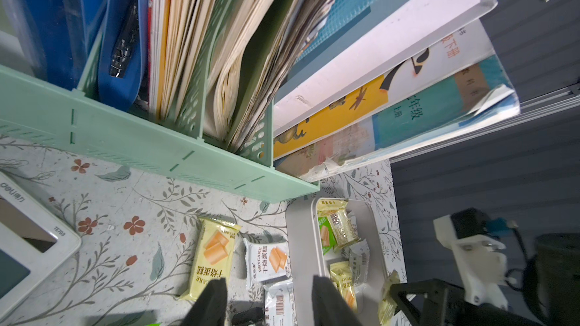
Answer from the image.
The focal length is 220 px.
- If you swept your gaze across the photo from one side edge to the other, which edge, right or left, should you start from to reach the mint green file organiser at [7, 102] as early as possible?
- left
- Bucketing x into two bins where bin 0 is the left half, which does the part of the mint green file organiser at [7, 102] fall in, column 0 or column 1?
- column 0
